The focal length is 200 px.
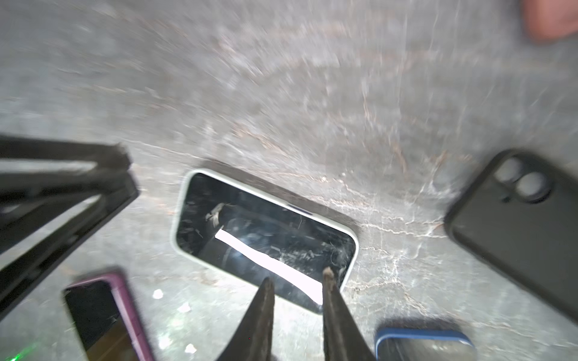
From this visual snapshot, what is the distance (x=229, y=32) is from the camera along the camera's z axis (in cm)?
16.4

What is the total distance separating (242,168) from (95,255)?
182 mm

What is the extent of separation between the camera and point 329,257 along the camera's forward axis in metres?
0.163

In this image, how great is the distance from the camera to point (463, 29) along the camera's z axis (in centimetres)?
14.0

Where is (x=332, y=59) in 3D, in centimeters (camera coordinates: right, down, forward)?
(2.7, -8.1, 15.5)

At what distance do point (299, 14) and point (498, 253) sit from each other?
0.729 ft

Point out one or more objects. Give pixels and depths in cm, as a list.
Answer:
- pale-rimmed phone case (349,228): 16.6 cm
- black case (515,225): 14.4 cm

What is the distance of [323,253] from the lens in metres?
0.164

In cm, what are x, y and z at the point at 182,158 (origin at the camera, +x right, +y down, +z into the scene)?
(-10.3, -1.2, 18.3)

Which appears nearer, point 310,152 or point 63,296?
point 310,152

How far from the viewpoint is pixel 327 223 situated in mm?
161

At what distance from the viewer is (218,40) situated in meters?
0.166

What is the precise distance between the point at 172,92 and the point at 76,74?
0.327 ft

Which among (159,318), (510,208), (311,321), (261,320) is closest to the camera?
(261,320)

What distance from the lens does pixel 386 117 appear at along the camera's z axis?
15.3 centimetres

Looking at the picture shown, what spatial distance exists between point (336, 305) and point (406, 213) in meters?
0.109

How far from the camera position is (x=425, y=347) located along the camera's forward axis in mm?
157

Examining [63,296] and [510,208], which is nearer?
[510,208]
